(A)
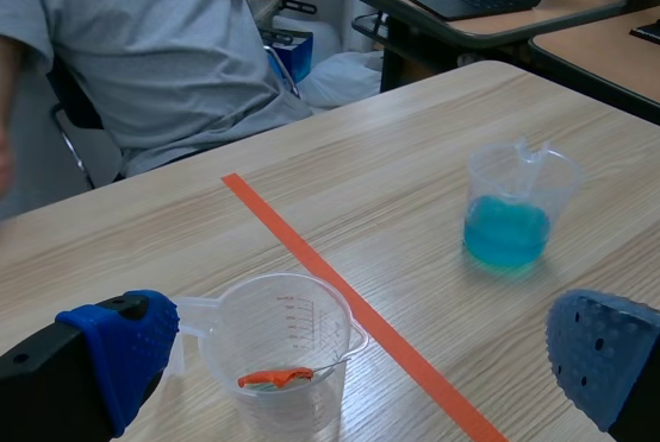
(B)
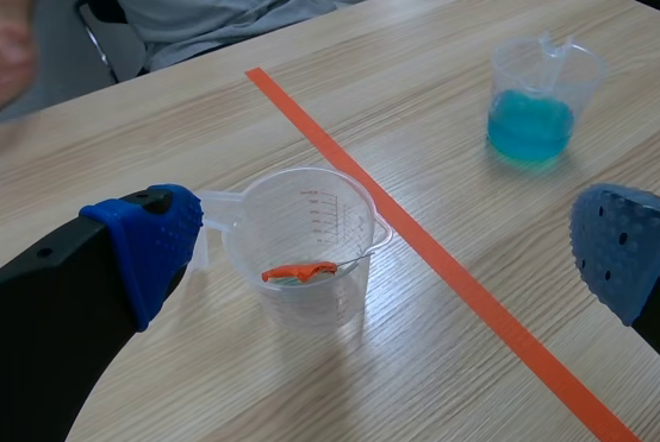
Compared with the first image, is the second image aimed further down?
Yes
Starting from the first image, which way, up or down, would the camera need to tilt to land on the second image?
Down
